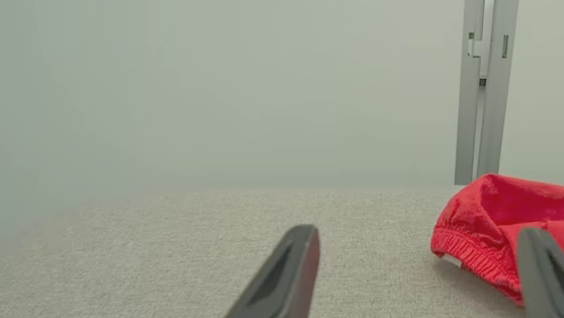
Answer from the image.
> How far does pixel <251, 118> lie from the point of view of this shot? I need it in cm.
87 cm
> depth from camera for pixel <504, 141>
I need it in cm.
80 cm
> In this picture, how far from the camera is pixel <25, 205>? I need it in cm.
98 cm
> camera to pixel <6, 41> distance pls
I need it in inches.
35 in
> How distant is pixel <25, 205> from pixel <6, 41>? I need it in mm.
282 mm
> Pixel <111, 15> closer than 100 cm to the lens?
Yes
